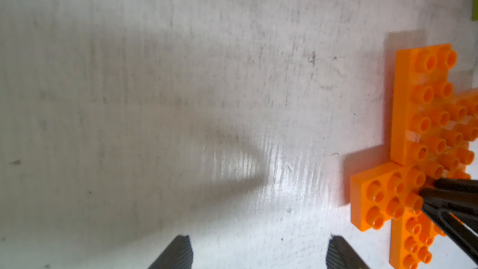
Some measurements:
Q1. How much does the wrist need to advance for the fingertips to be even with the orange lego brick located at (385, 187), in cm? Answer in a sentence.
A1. The remaining forward travel before the fingers are even with the orange lego brick located at (385, 187) is 4.0 centimetres.

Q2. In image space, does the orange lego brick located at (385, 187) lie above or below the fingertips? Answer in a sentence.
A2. In the shot, the orange lego brick located at (385, 187) is above the fingertips.

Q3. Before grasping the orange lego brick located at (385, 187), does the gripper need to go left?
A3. no

